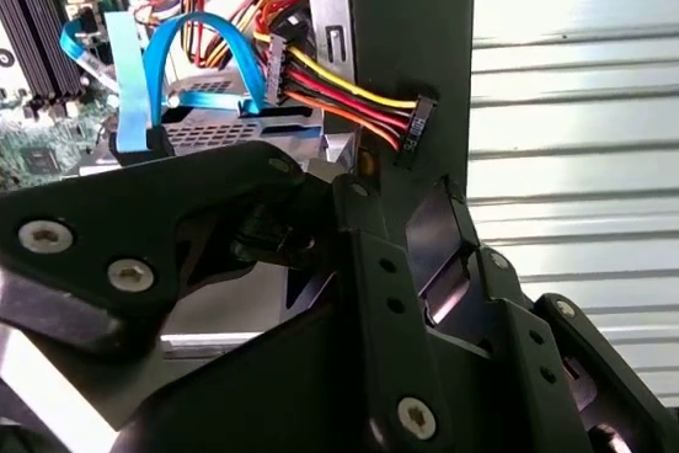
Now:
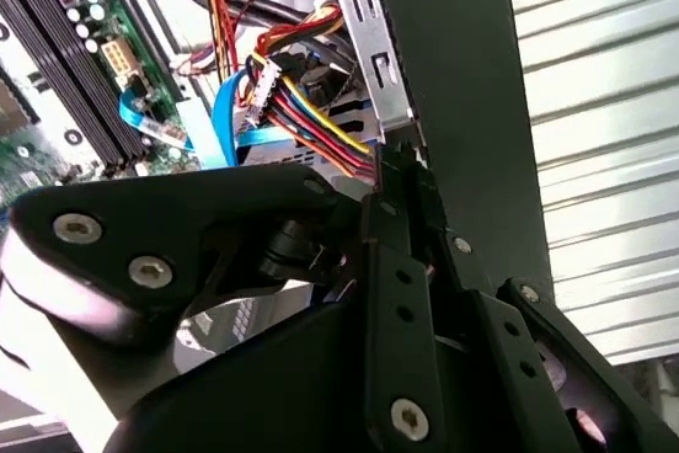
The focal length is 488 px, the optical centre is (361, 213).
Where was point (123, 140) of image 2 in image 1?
[59, 74]
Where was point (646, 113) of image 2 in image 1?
[585, 173]
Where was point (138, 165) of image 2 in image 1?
[69, 104]
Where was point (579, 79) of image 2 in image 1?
[531, 125]
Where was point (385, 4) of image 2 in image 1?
out of view
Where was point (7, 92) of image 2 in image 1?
out of view
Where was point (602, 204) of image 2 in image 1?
[528, 252]
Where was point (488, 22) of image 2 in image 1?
[448, 21]
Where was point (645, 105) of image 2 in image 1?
[585, 164]
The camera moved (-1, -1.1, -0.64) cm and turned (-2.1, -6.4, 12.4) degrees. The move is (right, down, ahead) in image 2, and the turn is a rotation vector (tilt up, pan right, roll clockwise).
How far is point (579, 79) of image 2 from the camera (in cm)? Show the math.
In image 1: (531, 125)
Lens distortion: small
Corrected for the turn = (531, 125) rotated by (2.1, 6.4, -12.4) degrees = (570, 60)
Parallax in y = 60 - 79 = -19 px
Pixels from centre = 60 - 213 = -153 px
Depth = (focal length × move down - pixels from centre × move ahead) / parallax = (488 × (-1.1) - (-153) × (-0.64)) / (-19) = (-536.8 - 97.92) / (-19) = -634.72 / (-19) = 33.4 cm
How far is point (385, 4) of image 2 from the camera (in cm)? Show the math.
In image 1: out of view, so can't triangulate
Estimated depth ≈ 14.2 cm
